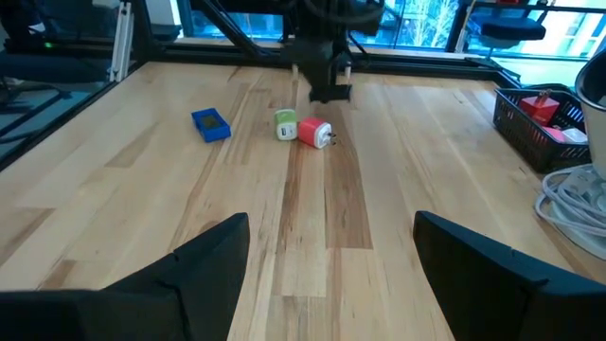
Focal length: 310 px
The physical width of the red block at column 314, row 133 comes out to five centimetres.
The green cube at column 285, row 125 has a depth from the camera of forty centimetres.
